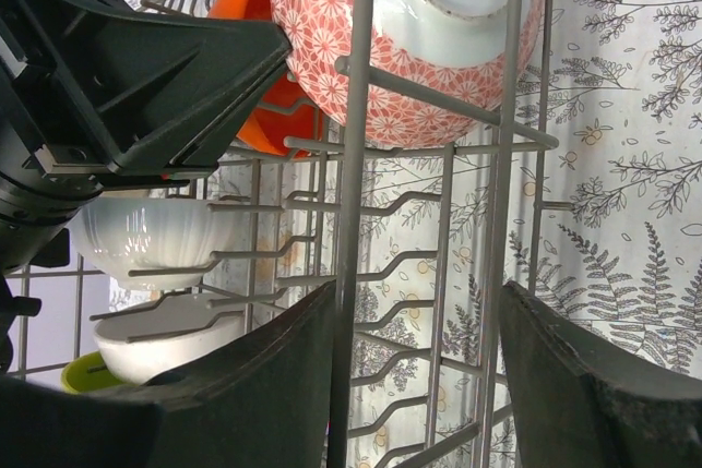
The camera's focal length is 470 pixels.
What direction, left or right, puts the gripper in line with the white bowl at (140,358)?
left
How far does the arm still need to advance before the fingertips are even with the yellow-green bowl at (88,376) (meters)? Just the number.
0.053
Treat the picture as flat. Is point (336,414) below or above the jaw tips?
below
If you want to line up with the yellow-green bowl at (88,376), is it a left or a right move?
left
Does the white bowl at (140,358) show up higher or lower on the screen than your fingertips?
lower
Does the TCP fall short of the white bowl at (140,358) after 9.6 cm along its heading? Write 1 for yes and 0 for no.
0
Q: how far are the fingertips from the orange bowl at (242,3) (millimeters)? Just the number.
190
